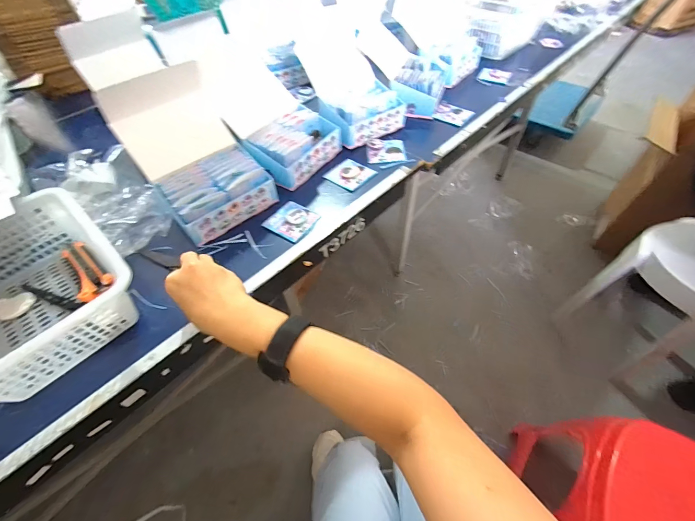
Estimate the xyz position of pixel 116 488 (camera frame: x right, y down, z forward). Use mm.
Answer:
(-655, 647, 904)

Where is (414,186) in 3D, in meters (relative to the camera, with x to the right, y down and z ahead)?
(0.205, -0.226, 0.975)

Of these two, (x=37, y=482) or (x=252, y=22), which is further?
(x=252, y=22)

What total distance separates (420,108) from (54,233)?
69.2 centimetres

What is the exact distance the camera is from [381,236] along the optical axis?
4.599 feet

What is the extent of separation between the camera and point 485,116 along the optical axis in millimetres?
674

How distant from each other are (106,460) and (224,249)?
22.49 inches

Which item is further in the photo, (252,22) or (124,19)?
(252,22)

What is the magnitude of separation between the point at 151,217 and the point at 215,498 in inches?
34.84

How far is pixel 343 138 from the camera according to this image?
0.596 m

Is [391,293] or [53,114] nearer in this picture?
[53,114]

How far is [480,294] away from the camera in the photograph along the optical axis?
1259mm

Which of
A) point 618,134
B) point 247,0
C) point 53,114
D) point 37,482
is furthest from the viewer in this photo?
point 618,134

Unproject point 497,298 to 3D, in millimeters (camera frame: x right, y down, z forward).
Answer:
(583, 147, 1236)

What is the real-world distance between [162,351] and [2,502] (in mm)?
195

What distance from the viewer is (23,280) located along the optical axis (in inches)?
18.22

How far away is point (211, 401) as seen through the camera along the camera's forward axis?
1.067 m

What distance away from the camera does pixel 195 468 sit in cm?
97.2

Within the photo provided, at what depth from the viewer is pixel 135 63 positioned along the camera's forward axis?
2.133 ft

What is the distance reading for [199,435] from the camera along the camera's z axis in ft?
3.336

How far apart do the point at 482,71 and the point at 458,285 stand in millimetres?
780

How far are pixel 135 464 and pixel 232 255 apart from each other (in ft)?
2.980

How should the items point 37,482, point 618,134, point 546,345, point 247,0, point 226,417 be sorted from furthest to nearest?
point 618,134, point 546,345, point 226,417, point 247,0, point 37,482
